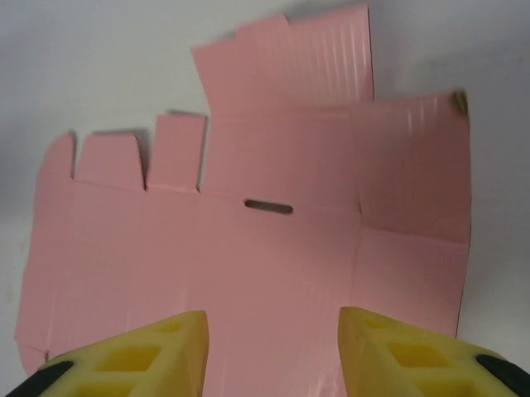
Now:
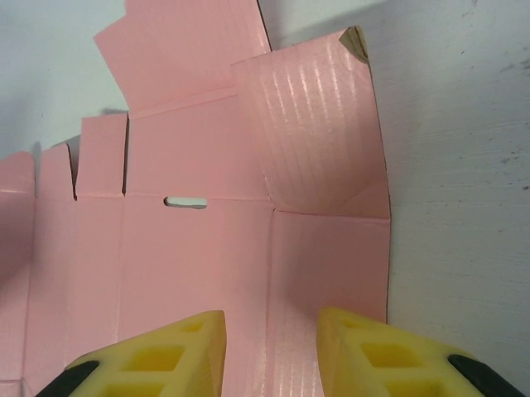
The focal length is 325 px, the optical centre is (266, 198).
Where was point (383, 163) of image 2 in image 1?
[468, 176]
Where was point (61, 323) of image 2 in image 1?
[113, 306]
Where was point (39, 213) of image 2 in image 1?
[79, 201]
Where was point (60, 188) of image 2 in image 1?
[111, 179]
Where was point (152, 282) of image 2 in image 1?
[238, 264]
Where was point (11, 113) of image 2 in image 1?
[29, 99]
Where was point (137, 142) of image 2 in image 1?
[219, 142]
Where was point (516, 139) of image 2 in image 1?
out of view
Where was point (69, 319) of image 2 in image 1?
[125, 301]
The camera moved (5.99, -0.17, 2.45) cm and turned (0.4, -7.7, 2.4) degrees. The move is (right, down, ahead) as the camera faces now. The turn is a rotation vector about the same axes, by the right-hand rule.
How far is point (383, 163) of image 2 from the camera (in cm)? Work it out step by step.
Same point in image 1: (468, 176)
Lens distortion: small
Corrected for the turn = (468, 176) rotated by (-0.4, 7.7, -2.4) degrees = (533, 166)
Disparity in x = 533 − 383 = 150 px
Pixels from centre = 533 − 266 = 267 px
Depth = (focal length × move right − pixels from centre × move ahead) / disparity = (325 × 5.99 − 267 × 2.45) / 150 = (1946.75 − 654.15) / 150 = 1292.6 / 150 = 8.6 cm
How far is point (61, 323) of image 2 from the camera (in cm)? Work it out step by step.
Same point in image 1: (113, 306)
Lens distortion: small
Corrected for the turn = (113, 306) rotated by (-0.4, 7.7, -2.4) degrees = (168, 308)
Disparity in x = 168 − 61 = 107 px
Pixels from centre = 168 − 266 = -98 px
Depth = (focal length × move right − pixels from centre × move ahead) / disparity = (325 × 5.99 − (-98) × 2.45) / 107 = (1946.75 − (-240.1)) / 107 = 2186.85 / 107 = 20.4 cm
